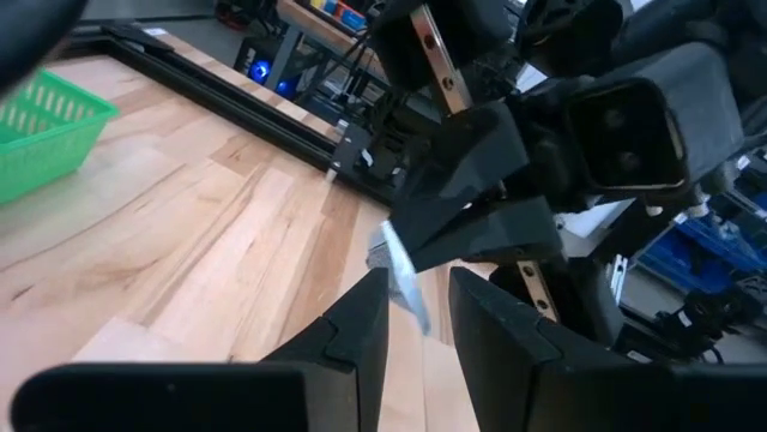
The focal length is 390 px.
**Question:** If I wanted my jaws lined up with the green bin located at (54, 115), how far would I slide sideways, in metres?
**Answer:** For the green bin located at (54, 115): 0.262 m left.

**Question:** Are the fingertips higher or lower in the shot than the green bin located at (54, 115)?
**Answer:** In the shot, the fingertips appear lower than the green bin located at (54, 115).

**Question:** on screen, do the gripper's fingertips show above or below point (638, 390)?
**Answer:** The gripper's fingertips appear above point (638, 390) in the photo.

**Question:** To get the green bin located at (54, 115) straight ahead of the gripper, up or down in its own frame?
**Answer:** For pointing at the green bin located at (54, 115), the required vertical shift in gripper coordinates is up.

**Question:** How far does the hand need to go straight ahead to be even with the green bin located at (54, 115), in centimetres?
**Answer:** 20.2 cm more.

